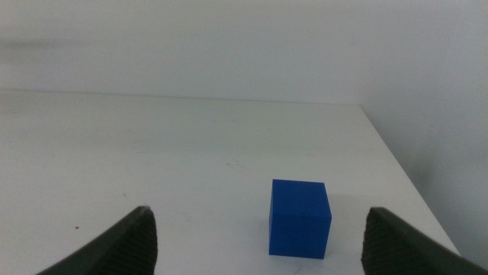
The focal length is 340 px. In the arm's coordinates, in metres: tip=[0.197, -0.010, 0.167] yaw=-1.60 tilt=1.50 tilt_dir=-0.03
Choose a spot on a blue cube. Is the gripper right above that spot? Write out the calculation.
Blue cube: pixel (299, 218)
Where the gripper would land: below the picture
Error right in the picture ≈ 0.043 m
Error up in the picture ≈ 0.140 m
Picture right, in the arm's axes = (cos(yaw), sin(yaw)) = (cos(-1.60), sin(-1.60)) = (-0.029, -1.000)
Picture up, in the arm's axes = (-sin(yaw), cos(yaw)) = (1.000, -0.029)
Move = error right × picture right + error up × picture up = 0.043 × (-0.029, -1.000) + 0.140 × (1.000, -0.029) = (0.139, -0.047) m
New position = tip + move = (0.197, -0.010) + (0.139, -0.047) = (0.336, -0.057) m
Distance to move = √(0.139² + (-0.047)²) = 0.147 m
Lined up (within 0.02 m)? 0.147 ≥ 0.02, so no
